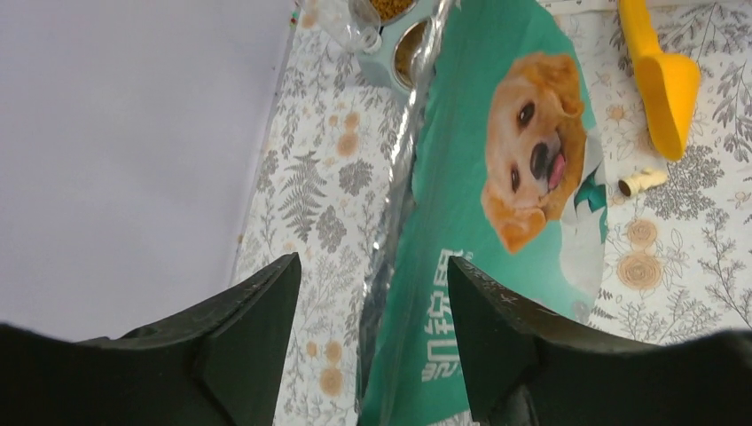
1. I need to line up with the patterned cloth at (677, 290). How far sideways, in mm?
306 millimeters to the right
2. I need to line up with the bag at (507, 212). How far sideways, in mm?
74 millimeters to the right
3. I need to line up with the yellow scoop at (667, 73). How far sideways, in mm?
289 millimeters to the right
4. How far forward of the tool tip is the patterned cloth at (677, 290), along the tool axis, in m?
0.107 meters
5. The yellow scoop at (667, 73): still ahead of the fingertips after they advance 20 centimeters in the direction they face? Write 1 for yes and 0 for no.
1
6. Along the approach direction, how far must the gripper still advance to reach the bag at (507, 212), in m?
0.056 meters
